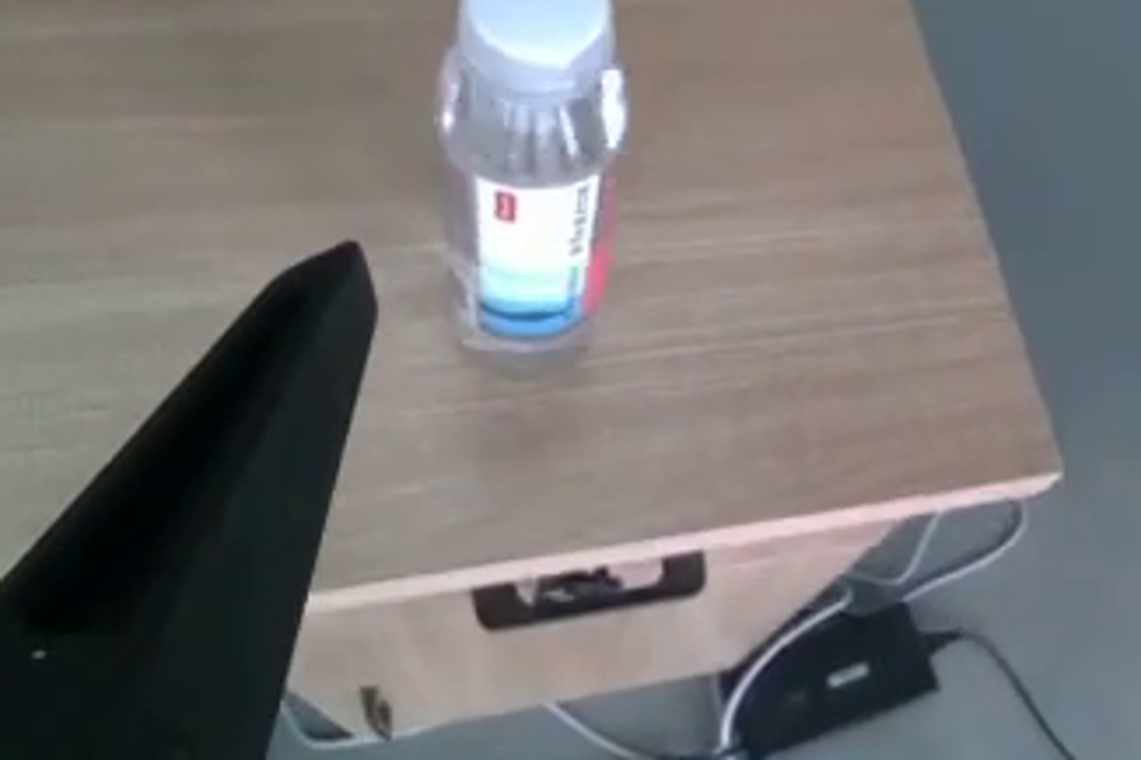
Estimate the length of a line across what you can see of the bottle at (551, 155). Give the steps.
Actual size ≈ 5.0 cm
Opposite edges: (446, 155), (614, 155)
Size in the image = 614 - 446 = 168 px
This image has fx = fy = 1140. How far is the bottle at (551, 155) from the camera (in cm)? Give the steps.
Depth = focal length × actual size / size in the image = 1140 × 5.0 / 168 = 33.9 cm
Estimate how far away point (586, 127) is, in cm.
34.2
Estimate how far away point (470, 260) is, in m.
0.384
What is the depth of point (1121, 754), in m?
1.217
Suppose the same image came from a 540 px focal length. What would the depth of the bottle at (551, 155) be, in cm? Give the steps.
Depth = focal length × actual size / size in the image = 540 × 5.0 / 168 = 16.1 cm
